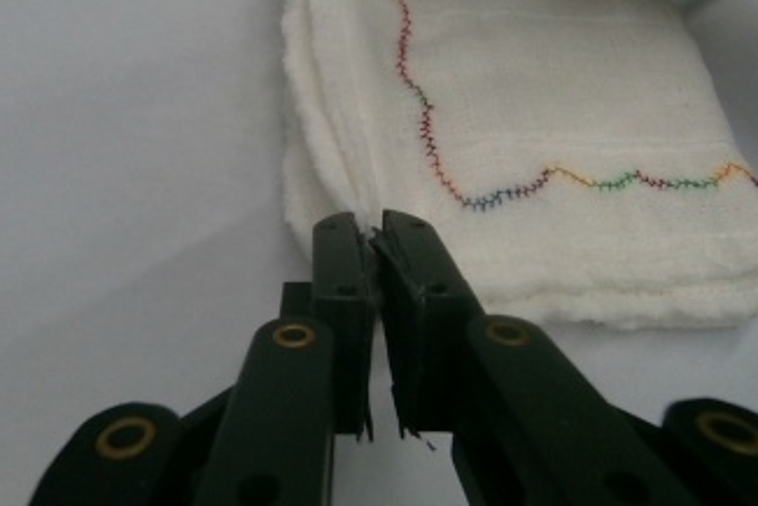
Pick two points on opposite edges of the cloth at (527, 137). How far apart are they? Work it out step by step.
Actual size ~ 12.0 cm
Edge pixels: (288, 137), (731, 137)
Size in the image = 731 - 288 = 443 px
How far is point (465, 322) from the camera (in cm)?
7.2
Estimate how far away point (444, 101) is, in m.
0.122
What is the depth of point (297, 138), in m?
0.127
